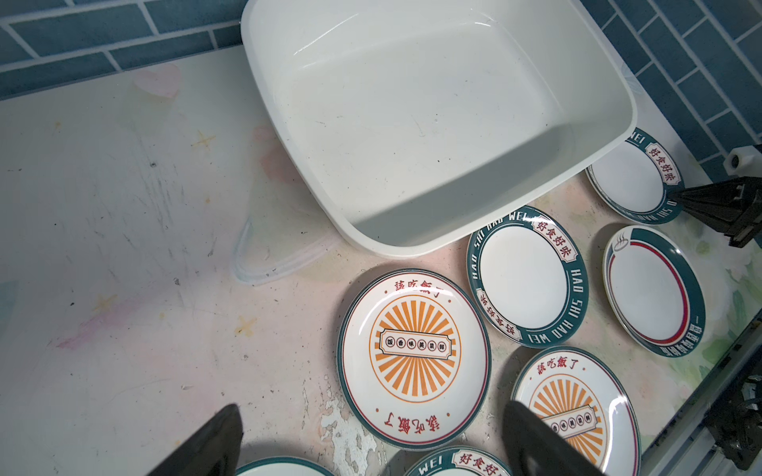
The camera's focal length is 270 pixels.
Prompt: To pick up the lettered plate near (414, 359), how wide is it across?
[A] 4 centimeters
[B] 11 centimeters
[C] 7 centimeters
[D] 18 centimeters
Response: D

Prompt: Report the point-to-point distance between the lettered plate near (414, 359) and the teal-lettered plate near (528, 273).
[A] 35 centimeters
[B] 20 centimeters
Response: B

